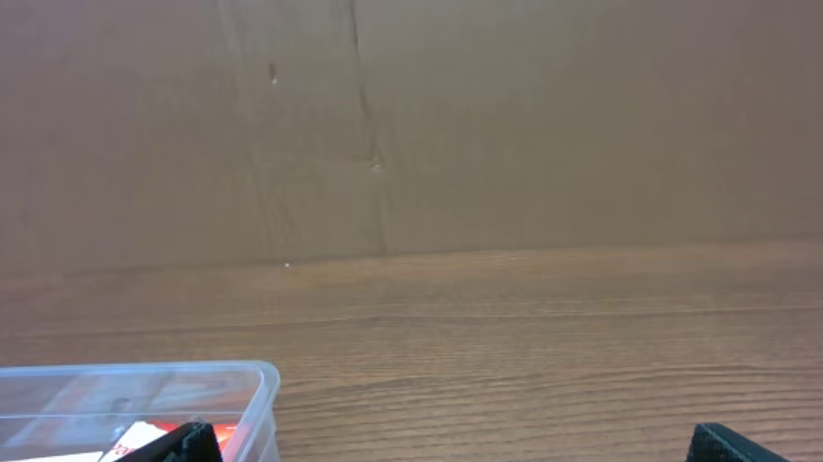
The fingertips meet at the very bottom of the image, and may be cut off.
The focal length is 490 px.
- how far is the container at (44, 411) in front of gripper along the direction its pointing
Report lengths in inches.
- 6.3 in
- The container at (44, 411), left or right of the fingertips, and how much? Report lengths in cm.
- left: 24.6 cm
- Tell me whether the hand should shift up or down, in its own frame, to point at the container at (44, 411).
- down
